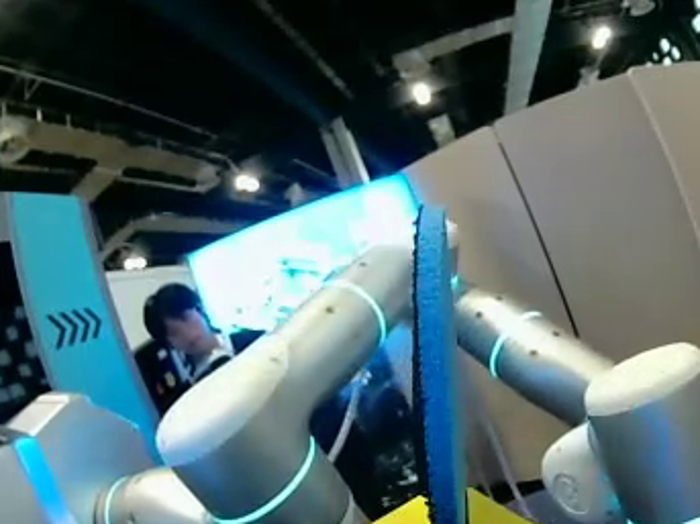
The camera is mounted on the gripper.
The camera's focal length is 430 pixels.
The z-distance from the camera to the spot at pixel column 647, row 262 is 5.0ft.
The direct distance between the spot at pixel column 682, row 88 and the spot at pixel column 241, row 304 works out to 7.2ft.
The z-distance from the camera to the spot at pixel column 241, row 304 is 5.9ft.
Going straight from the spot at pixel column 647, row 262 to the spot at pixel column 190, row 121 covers 17.8ft.
